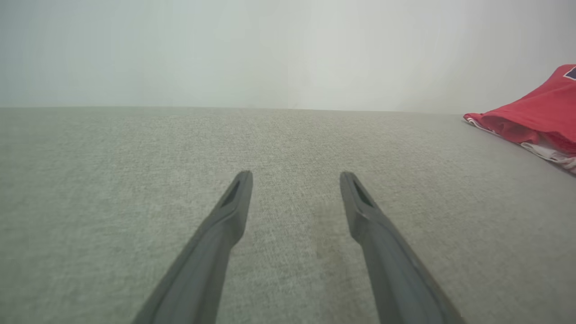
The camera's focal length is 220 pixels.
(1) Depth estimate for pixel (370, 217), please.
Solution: It's roughly 7.6 cm from the lens.
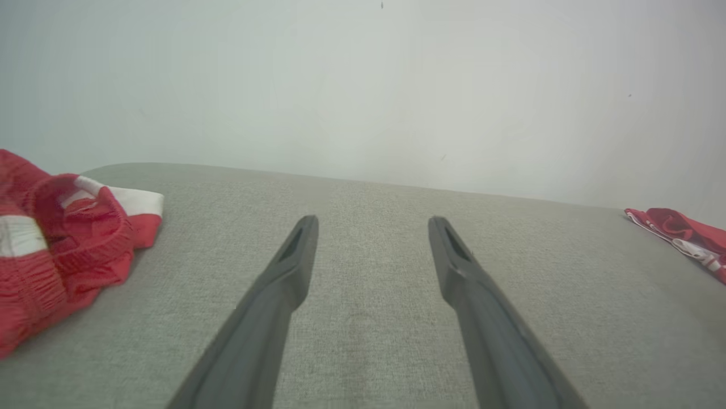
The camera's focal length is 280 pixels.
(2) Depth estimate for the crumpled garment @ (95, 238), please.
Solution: It's roughly 19.6 cm from the lens.
